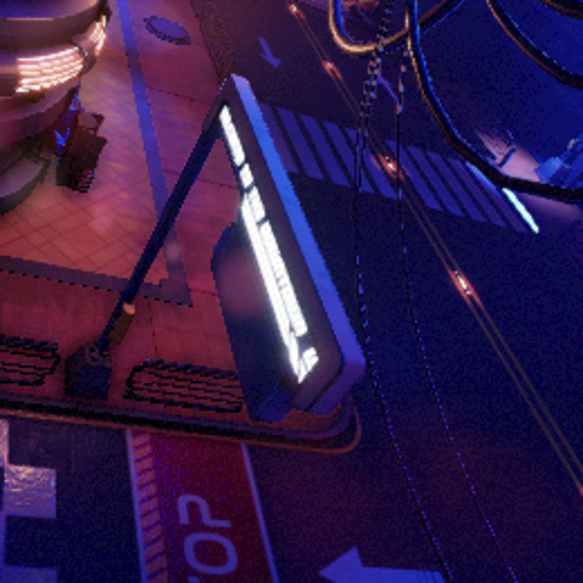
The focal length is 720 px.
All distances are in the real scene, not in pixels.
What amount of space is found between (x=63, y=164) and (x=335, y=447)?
9579mm

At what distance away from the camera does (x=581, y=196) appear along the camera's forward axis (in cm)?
652

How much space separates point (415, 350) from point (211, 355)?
6.85m

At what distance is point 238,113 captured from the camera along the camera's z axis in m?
9.64

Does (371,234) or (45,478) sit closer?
(45,478)

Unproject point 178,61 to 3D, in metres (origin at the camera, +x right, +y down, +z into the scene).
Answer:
(-4.47, -8.97, 27.03)

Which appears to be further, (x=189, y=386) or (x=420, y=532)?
(x=420, y=532)

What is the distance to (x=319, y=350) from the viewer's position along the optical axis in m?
7.15

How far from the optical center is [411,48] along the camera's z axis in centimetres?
878

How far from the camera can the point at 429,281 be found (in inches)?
959

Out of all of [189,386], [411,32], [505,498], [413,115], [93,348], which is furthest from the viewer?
[413,115]

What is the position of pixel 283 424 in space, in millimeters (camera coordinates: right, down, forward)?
(-317, 2882, 16301)

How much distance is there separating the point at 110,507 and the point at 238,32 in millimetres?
25428

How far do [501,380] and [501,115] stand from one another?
2175 cm

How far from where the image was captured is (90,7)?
14134mm

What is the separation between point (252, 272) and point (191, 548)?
686 centimetres

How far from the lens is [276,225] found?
8219 mm

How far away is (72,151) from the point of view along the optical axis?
17.5 m

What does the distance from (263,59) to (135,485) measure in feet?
75.4

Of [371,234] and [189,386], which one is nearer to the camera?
[189,386]

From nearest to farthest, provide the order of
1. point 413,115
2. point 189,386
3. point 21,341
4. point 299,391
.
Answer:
point 299,391 → point 21,341 → point 189,386 → point 413,115

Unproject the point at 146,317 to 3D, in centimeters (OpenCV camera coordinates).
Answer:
(-343, 58, 1644)

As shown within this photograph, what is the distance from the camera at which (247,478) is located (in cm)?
1501
